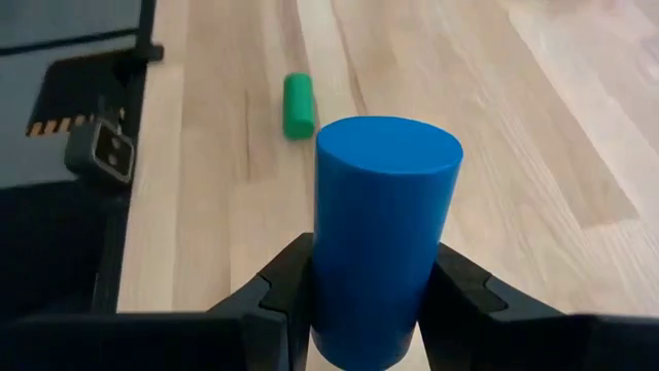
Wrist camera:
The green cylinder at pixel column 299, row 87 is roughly 28 millimetres across.
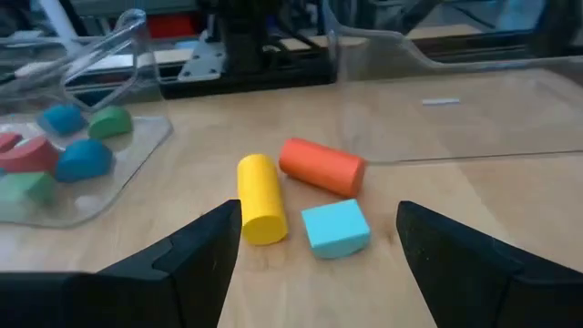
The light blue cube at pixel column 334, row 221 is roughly 36 millimetres across.
